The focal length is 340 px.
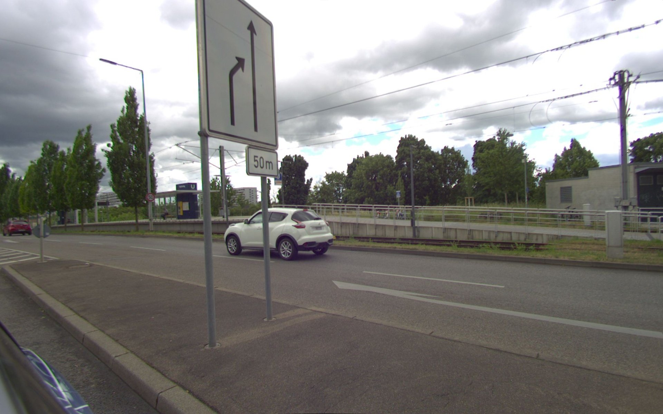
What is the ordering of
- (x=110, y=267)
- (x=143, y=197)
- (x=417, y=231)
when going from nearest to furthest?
(x=110, y=267), (x=417, y=231), (x=143, y=197)

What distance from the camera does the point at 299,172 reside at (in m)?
57.9

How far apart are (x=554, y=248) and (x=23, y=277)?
46.3 ft

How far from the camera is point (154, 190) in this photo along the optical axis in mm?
26655

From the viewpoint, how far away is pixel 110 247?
15.8 m

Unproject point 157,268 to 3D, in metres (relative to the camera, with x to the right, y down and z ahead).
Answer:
(-4.56, 1.66, 9.32)

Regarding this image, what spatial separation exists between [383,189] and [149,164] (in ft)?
90.9

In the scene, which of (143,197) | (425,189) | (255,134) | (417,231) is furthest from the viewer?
(425,189)

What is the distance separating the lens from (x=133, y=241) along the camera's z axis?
19359 mm

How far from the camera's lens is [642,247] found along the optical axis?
1161 centimetres

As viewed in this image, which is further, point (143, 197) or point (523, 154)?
point (523, 154)

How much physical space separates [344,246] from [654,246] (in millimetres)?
10547

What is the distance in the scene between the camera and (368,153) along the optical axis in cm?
5146

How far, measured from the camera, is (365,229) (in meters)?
19.8

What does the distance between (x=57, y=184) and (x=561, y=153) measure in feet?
186

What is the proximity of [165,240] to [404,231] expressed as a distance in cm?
1300

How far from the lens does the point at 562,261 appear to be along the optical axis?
8.52m

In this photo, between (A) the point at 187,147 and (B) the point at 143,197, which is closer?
(B) the point at 143,197

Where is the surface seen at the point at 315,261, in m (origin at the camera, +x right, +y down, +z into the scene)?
(-0.30, 1.51, 9.57)

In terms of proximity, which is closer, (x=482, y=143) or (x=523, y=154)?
(x=523, y=154)

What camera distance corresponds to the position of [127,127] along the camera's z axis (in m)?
25.3

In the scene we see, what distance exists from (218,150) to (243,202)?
67.3ft

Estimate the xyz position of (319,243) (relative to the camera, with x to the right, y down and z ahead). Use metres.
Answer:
(-0.20, 1.00, 9.51)
